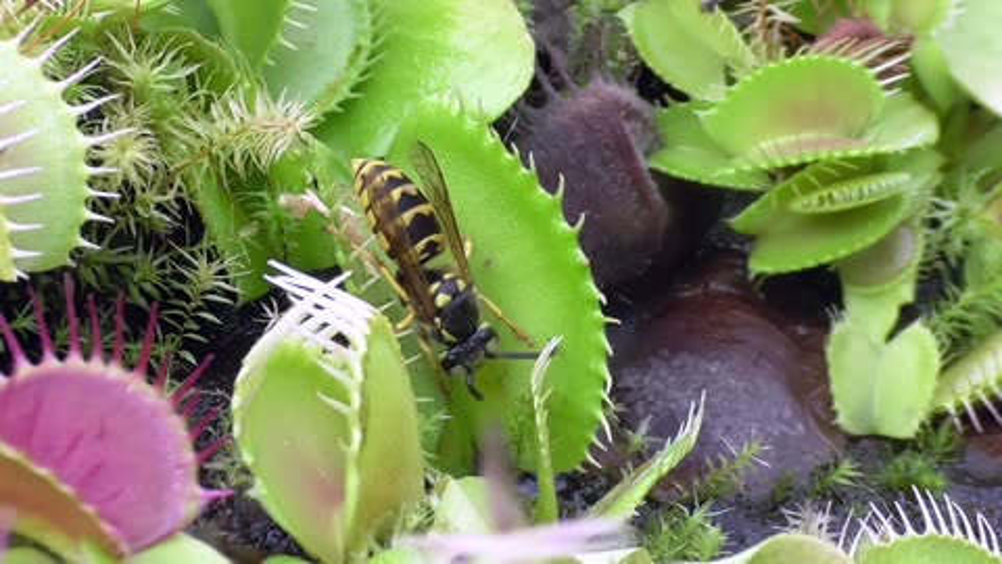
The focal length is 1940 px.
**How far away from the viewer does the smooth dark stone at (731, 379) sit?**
Roughly 5.2 inches.

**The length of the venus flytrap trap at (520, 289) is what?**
0.9 inches or so.

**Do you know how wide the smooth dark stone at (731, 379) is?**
0.6 inches

